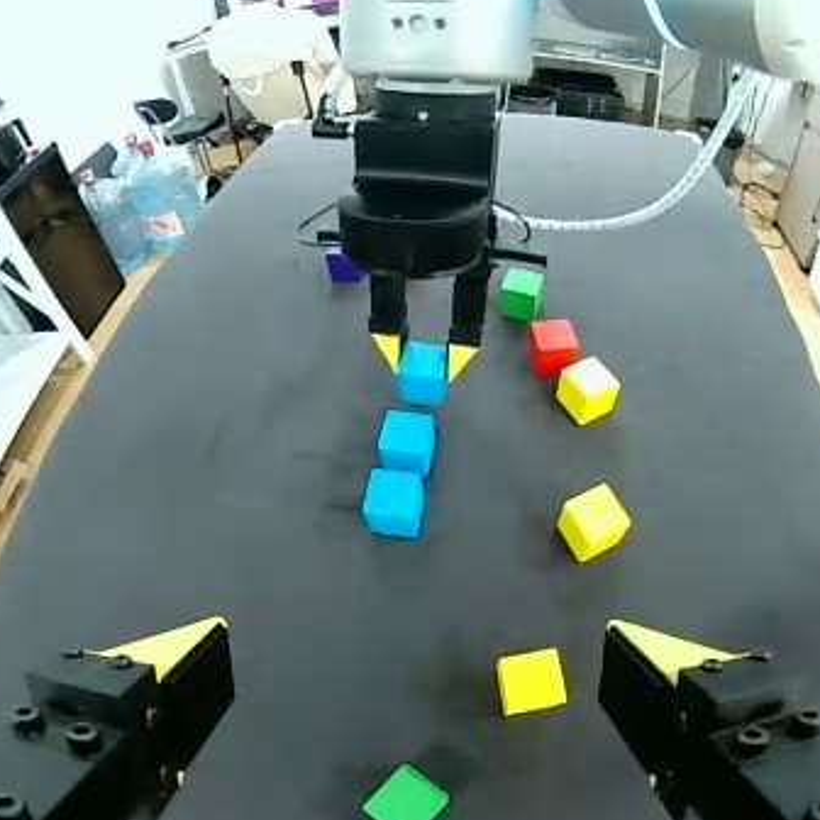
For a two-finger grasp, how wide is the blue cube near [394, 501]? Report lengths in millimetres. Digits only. 35
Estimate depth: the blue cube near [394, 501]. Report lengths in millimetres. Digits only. 304
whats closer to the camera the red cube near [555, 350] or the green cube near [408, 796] green cube
